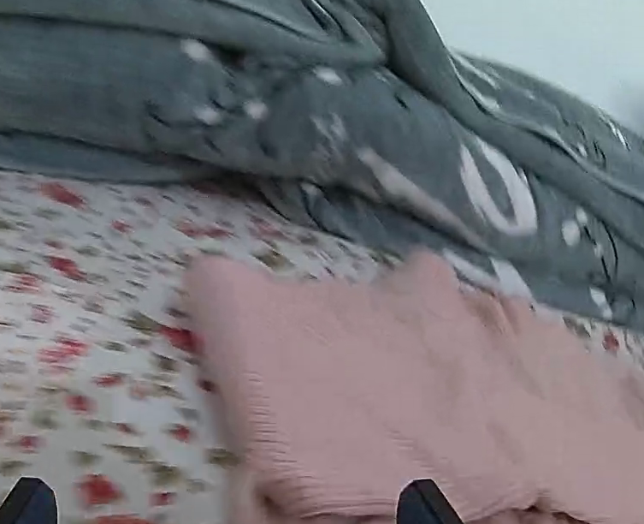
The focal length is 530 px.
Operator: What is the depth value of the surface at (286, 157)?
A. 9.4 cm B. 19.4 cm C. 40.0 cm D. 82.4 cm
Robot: C
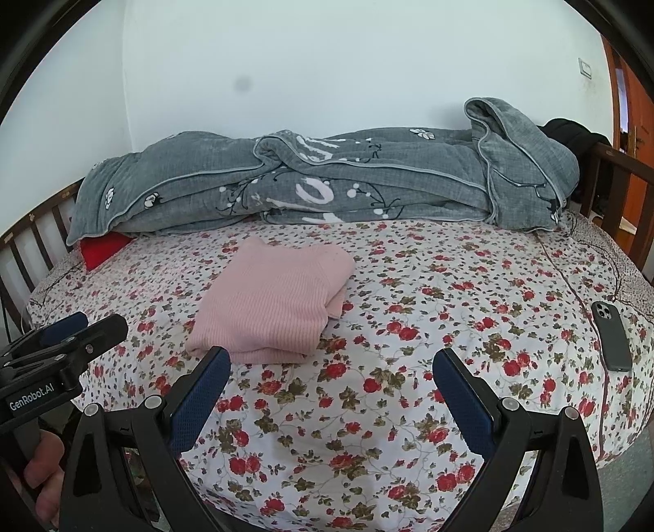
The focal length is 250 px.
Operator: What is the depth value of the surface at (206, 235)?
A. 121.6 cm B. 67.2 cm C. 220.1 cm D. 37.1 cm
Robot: B
